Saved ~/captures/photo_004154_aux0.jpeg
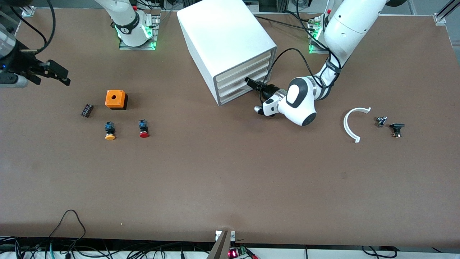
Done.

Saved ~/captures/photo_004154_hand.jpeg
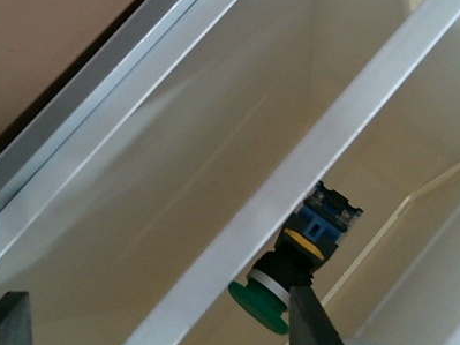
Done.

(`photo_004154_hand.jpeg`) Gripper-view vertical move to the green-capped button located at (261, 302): Down.
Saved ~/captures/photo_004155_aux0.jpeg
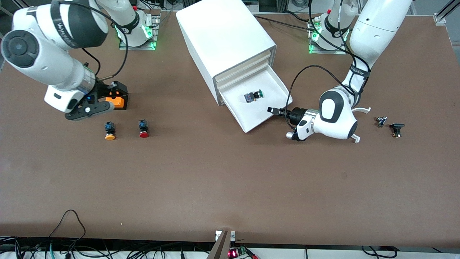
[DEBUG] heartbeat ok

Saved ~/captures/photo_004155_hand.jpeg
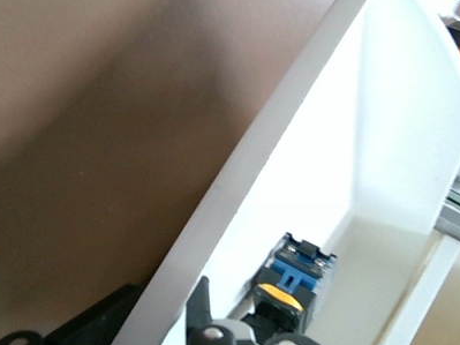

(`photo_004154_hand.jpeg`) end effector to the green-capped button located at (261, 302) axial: 62 millimetres.
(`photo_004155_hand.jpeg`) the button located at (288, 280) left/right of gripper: Right.
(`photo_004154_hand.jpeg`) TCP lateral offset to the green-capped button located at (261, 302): 47 millimetres to the right.
